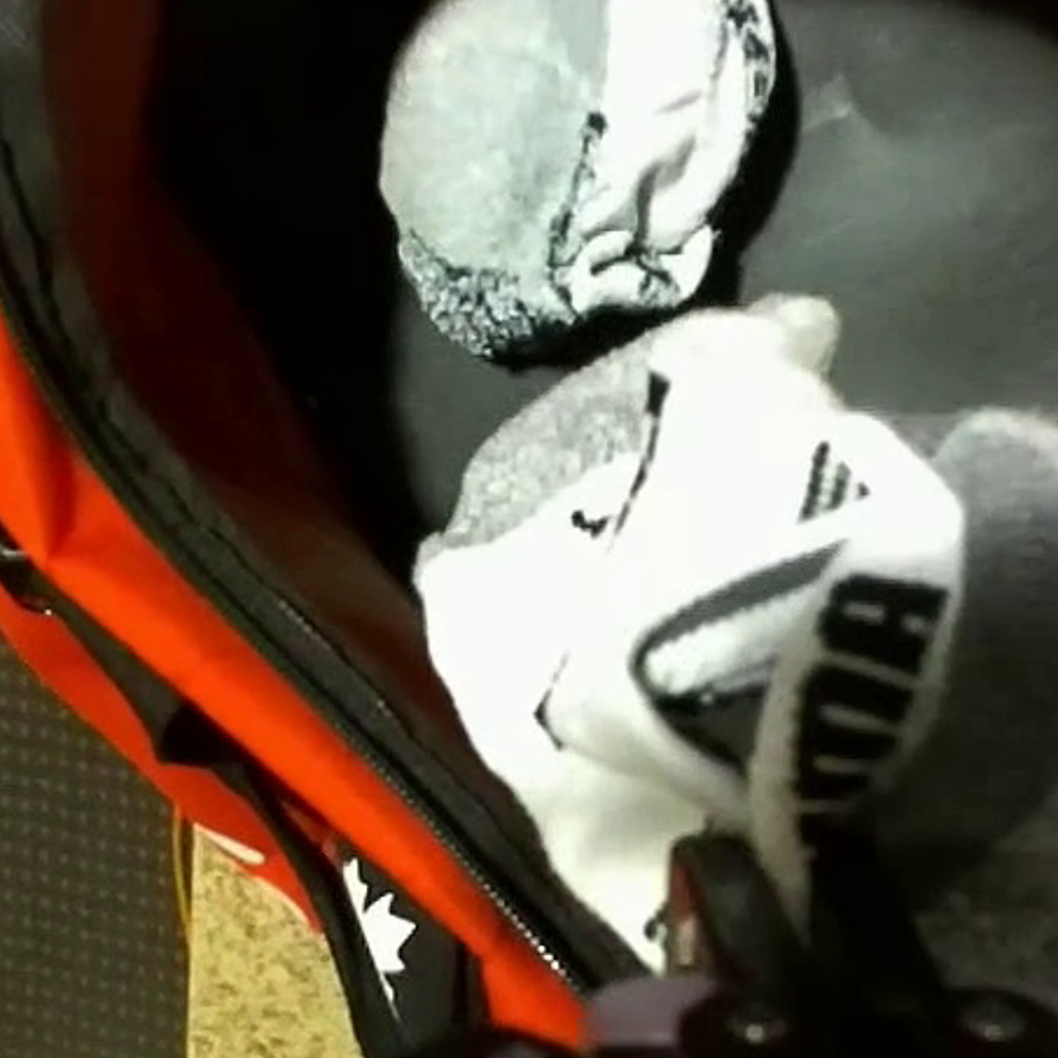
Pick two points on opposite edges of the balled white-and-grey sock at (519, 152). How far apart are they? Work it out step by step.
True size ≈ 8.5 cm
Edge pixels: (380, 144), (742, 166)
Apparent size = √((742 − 380)² + (166 − 144)²) = 363 px
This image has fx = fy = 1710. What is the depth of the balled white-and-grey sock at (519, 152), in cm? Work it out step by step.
Depth = focal length × true size / apparent size = 1710 × 8.5 / 363 = 40.0 cm
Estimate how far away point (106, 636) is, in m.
0.299
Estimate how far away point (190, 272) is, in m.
0.462
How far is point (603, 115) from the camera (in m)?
0.371
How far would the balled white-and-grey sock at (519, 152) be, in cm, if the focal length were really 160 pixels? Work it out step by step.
Depth = focal length × true size / apparent size = 160 × 8.5 / 363 = 3.7 cm
